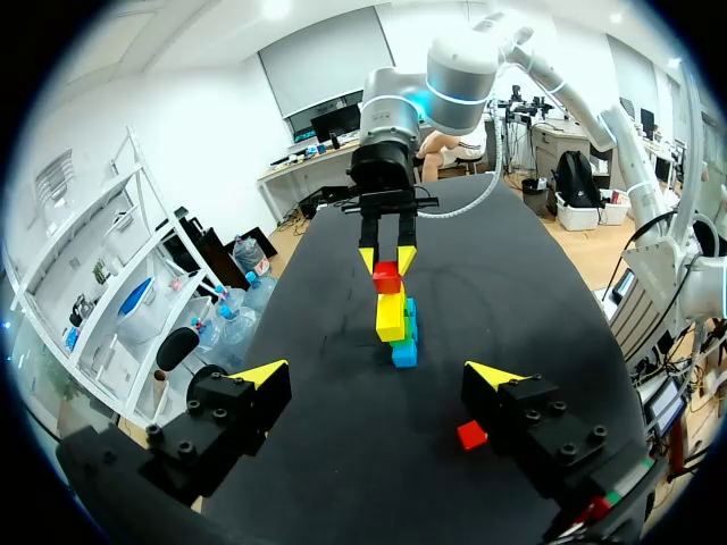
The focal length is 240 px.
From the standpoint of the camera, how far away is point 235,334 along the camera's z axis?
1.088 m

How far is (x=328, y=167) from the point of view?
314.7cm

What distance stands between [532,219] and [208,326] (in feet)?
5.289

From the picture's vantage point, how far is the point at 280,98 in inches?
100.09

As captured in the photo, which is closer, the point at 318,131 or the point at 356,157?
the point at 356,157

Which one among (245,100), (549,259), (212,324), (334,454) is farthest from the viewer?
(245,100)

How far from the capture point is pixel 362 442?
0.260 metres

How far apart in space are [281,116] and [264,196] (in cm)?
136.4

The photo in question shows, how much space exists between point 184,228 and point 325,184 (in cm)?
224.2

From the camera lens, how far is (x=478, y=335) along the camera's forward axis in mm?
332

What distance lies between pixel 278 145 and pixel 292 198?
83.4 cm

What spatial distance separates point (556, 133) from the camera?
1.179 metres

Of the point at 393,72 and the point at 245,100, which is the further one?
the point at 245,100

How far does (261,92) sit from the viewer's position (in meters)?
2.273

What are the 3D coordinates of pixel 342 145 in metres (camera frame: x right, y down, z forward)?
(-0.359, -1.475, 2.377)

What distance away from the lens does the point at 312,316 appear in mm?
466

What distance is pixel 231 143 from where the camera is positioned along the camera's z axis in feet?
6.619

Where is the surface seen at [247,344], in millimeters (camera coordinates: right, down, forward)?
(-675, 355, 1105)

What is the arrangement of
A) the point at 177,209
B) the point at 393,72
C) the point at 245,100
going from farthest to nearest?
1. the point at 245,100
2. the point at 177,209
3. the point at 393,72

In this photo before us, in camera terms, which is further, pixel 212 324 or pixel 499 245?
pixel 212 324

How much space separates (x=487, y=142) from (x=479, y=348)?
2898 millimetres

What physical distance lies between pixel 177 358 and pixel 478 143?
269.1 cm

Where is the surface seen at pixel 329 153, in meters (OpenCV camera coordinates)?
(-0.478, -1.328, 2.295)
